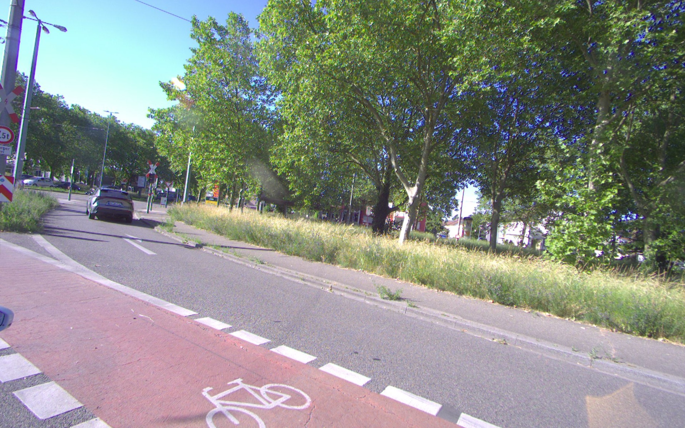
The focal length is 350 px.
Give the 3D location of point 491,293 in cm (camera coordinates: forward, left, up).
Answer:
(829, -347, -158)

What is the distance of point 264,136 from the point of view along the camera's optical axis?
96.7ft

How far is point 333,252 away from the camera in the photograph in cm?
1222

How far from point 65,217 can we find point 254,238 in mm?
10187

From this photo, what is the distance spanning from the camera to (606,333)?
21.3 feet

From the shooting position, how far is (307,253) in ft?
39.8

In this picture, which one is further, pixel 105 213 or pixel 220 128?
pixel 220 128

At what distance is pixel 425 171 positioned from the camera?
2043cm

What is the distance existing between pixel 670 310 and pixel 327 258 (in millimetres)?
8303

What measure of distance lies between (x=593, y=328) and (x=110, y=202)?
19.5 metres

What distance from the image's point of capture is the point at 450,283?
9082mm

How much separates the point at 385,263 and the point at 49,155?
7719 cm

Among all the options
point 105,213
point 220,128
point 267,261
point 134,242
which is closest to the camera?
point 267,261

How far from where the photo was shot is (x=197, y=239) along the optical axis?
13.5 meters

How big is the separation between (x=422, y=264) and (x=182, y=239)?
32.1 feet

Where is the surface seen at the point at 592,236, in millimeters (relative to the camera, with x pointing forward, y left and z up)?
(11632, -8212, -416)

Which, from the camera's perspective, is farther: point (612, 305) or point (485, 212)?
point (485, 212)

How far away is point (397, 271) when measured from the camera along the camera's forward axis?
401 inches

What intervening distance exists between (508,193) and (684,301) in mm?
30864

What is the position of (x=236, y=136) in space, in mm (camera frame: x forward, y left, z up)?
(24639, 7566, 5865)

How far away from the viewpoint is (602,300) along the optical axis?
730 centimetres

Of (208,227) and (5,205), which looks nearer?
(5,205)

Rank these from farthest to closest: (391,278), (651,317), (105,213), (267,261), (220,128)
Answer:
(220,128), (105,213), (267,261), (391,278), (651,317)
